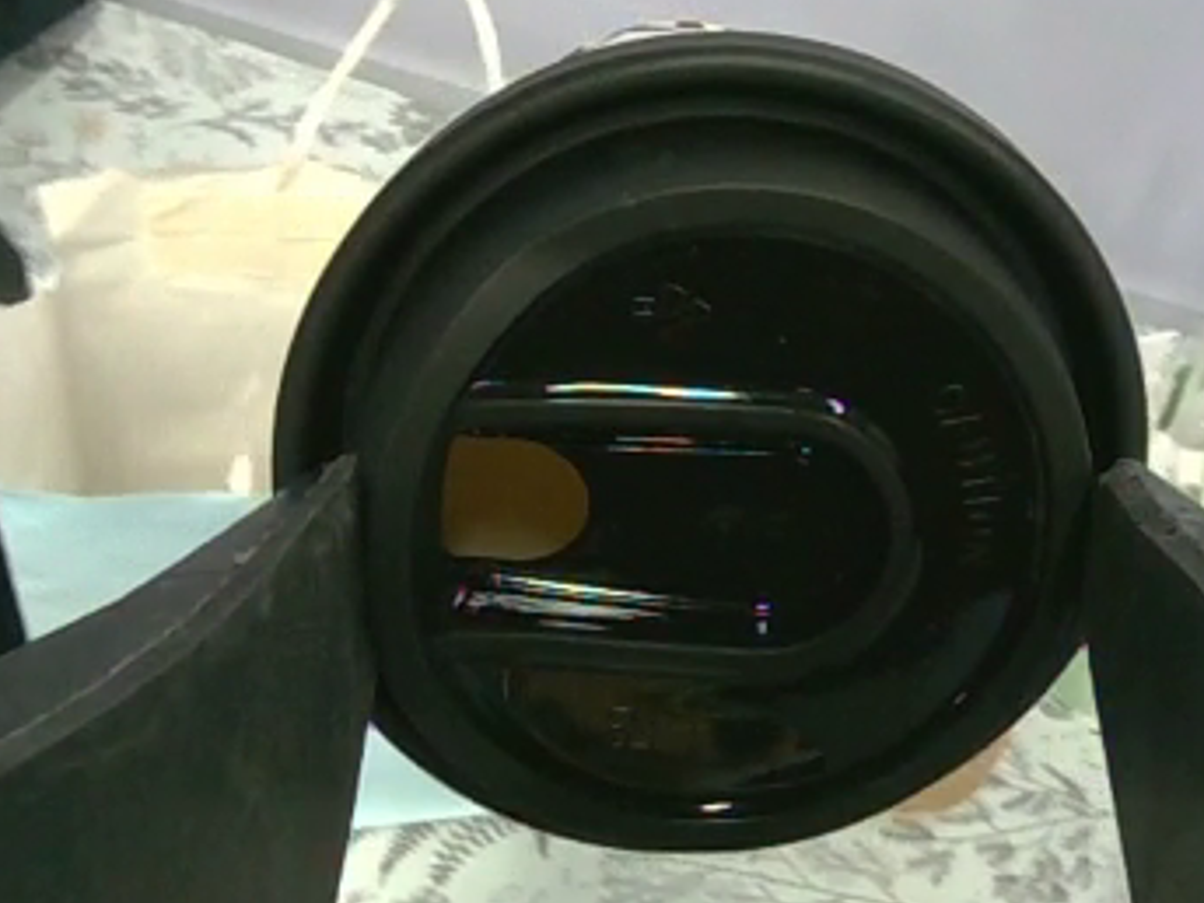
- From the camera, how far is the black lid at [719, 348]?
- Its depth is about 14.0 centimetres.
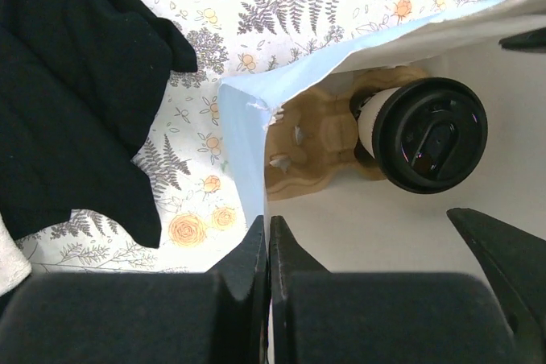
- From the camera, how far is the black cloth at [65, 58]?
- Its depth is about 31.0 centimetres.
